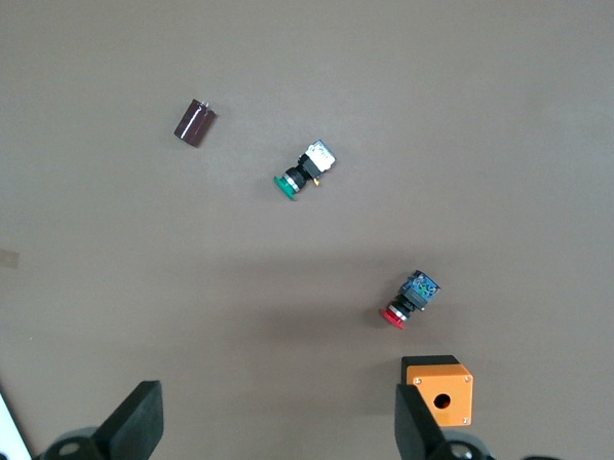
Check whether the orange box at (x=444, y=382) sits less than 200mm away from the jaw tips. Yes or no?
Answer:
no
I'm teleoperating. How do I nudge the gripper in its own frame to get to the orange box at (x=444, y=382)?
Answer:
right by 186mm, down by 150mm, forward by 322mm
